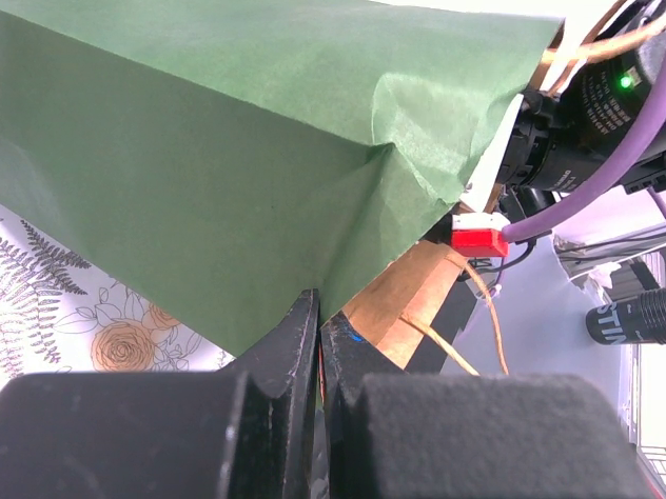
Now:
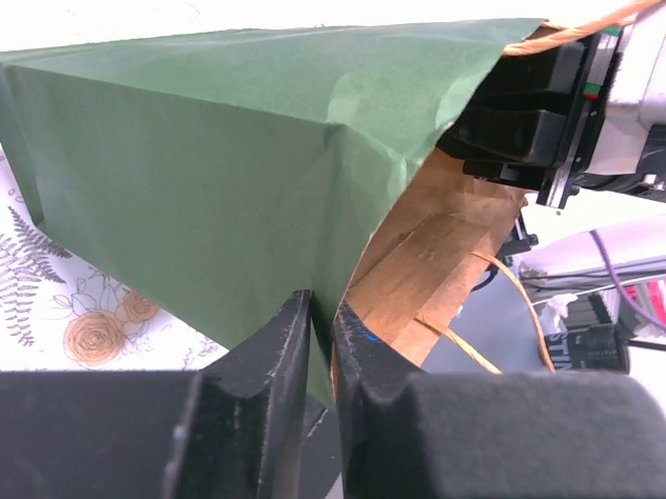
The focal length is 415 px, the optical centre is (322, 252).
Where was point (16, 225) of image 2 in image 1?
[30, 239]
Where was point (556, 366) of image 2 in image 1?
[608, 340]
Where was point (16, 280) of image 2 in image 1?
[36, 295]
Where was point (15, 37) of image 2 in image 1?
hidden
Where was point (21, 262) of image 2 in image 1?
[39, 276]
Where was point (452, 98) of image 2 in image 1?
moved
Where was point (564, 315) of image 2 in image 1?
[608, 286]
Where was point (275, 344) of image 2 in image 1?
on the gripper
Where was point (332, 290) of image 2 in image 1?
moved
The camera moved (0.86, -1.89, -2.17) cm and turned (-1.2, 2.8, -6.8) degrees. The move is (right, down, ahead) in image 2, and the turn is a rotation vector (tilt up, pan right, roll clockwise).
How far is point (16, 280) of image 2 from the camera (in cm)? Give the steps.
Match in image 1: (36, 295)
Lens distortion: small
Corrected for the turn = (36, 295) rotated by (1.2, -2.8, 6.8) degrees = (3, 251)
Shift in y = 251 - 280 = -29 px
Pixels from centre = 251 - 252 = -1 px
Depth = (focal length × move down - pixels from centre × move ahead) / shift = (415 × (-1.89) - (-1) × (-2.17)) / (-29) = (-784.35 - 2.17) / (-29) = -786.52 / (-29) = 27.1 cm
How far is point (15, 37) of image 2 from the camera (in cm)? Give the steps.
Match in image 1: hidden, so can't triangulate
Depth by eye ≈ 30.0 cm
